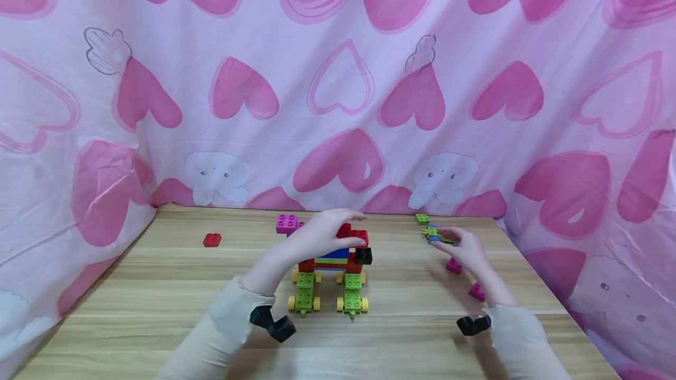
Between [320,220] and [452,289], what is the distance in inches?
15.79

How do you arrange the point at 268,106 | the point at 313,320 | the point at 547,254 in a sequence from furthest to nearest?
the point at 547,254 → the point at 268,106 → the point at 313,320

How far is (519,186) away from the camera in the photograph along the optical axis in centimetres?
69.1

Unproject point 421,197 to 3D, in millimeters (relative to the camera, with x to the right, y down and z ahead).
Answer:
(246, 26, 713)

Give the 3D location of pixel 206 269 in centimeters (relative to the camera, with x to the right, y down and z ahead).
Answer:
(-29.2, 20.0, 55.0)

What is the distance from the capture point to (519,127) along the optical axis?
59.2cm

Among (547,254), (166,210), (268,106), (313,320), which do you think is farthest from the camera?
(166,210)

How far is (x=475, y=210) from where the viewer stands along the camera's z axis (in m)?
0.76

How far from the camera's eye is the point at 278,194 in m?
0.69

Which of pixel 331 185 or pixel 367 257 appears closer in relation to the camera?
pixel 367 257

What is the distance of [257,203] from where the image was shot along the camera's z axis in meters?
0.71

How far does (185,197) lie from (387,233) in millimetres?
576

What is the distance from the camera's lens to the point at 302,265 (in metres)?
0.49

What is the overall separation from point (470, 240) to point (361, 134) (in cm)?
34.8

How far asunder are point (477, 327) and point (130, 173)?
749 mm

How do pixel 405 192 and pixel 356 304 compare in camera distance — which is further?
pixel 405 192

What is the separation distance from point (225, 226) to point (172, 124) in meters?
0.30

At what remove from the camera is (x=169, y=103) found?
529mm

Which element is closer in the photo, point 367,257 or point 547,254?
point 367,257

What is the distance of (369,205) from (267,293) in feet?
1.42

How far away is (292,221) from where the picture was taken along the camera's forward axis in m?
0.41

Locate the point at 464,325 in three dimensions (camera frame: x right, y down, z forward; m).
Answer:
(0.221, 0.264, 0.428)

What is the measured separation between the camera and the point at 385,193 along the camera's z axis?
2.276 ft
